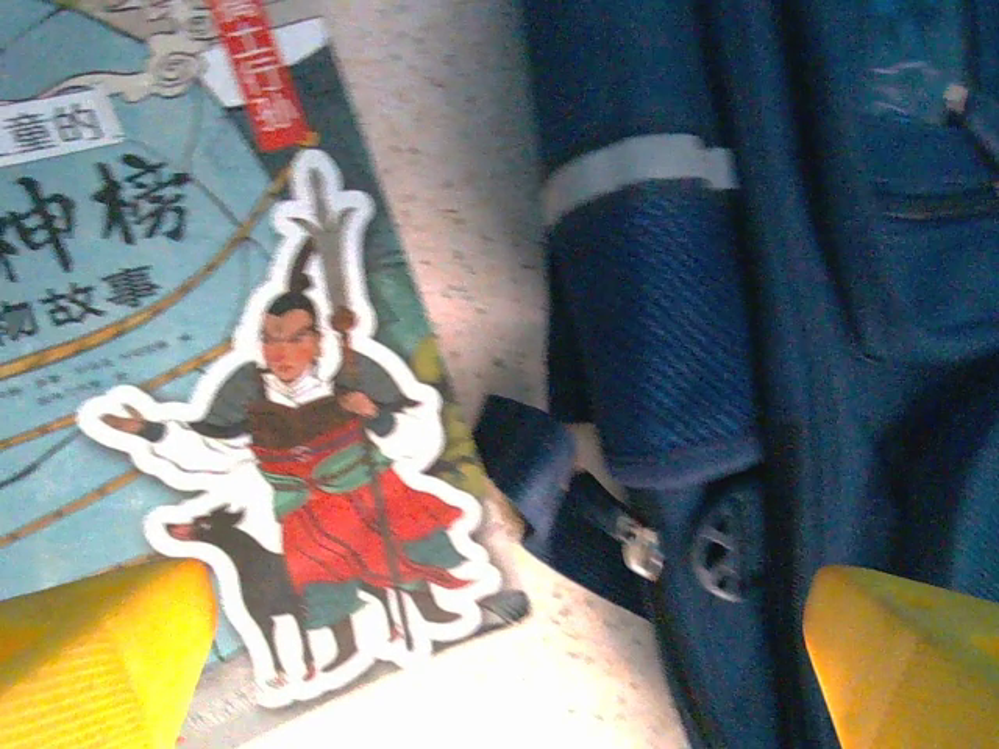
> Need to know: does aligning with the book at (170, 314) require a leftward move of the jaws? Return a boolean.
true
